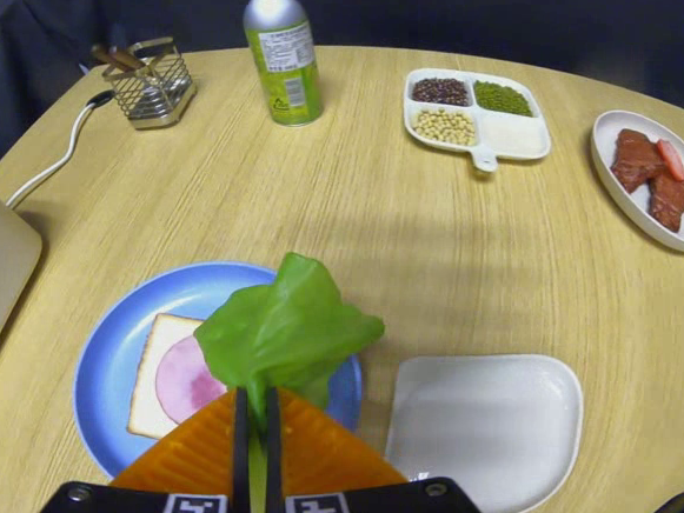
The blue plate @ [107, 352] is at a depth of 25.0 cm.
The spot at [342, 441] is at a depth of 10.5 cm.
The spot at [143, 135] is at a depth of 43.2 cm.
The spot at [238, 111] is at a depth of 44.0 cm.
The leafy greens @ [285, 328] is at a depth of 15.1 cm.
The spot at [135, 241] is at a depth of 34.2 cm.
